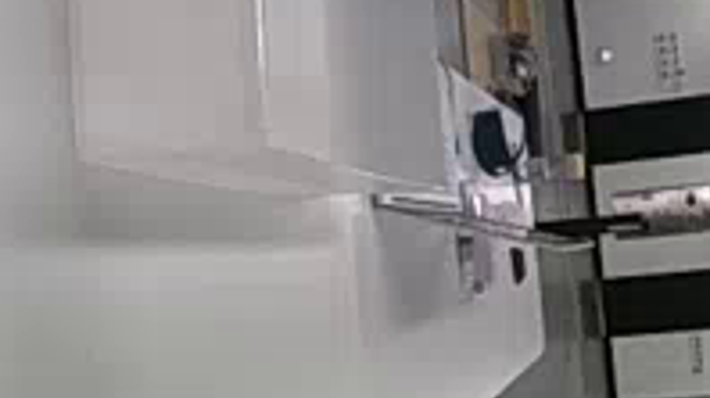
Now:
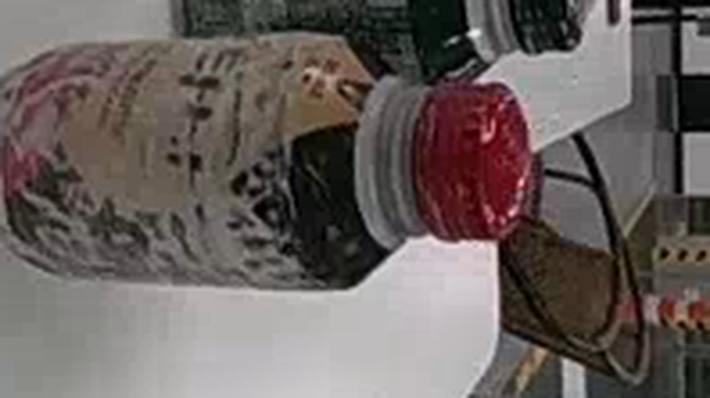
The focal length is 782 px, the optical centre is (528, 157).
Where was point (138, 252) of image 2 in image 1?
out of view
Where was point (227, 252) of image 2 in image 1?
out of view
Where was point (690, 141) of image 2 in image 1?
[618, 346]
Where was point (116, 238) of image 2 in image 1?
out of view
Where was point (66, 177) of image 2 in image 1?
out of view
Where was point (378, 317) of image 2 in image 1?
out of view
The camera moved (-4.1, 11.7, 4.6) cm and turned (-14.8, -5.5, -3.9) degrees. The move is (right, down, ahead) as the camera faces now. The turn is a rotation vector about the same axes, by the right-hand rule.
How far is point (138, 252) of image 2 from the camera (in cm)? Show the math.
Same point in image 1: out of view, so can't triangulate
Estimated depth ≈ 18.4 cm
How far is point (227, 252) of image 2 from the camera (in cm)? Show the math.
Same point in image 1: out of view, so can't triangulate
Estimated depth ≈ 17.6 cm
